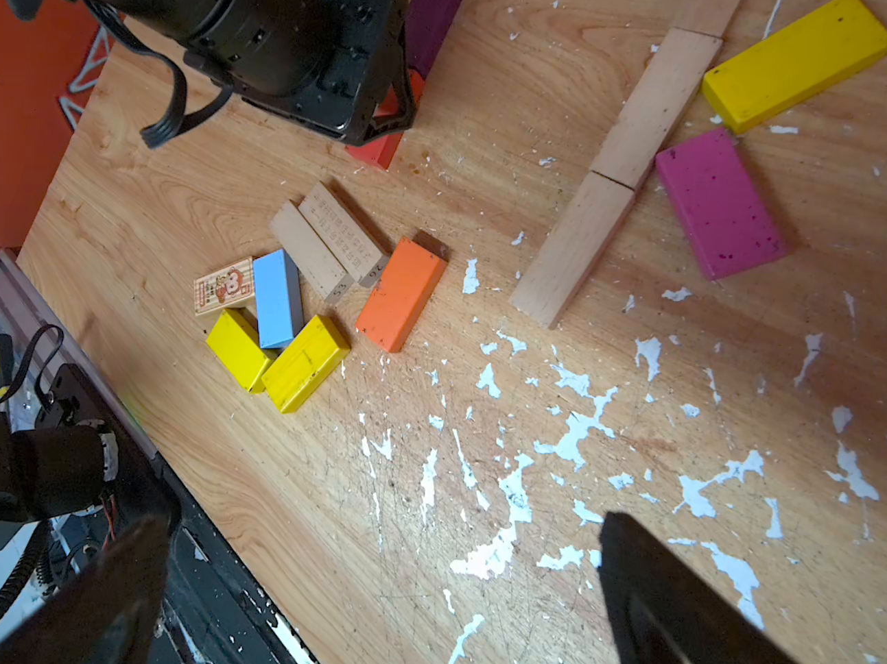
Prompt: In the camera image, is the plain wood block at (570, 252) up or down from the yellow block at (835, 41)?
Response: Down.

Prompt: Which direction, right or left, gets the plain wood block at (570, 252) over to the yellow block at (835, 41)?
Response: Right.

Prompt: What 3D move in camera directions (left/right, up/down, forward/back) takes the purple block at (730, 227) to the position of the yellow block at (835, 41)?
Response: 1.6 inches to the right; 2.9 inches up; 0.2 inches back.

